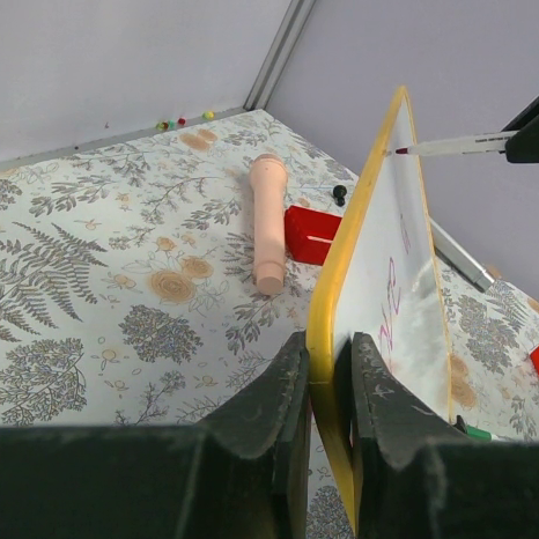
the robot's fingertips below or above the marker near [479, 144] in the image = below
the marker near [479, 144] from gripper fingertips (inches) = 7
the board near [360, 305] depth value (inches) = 6
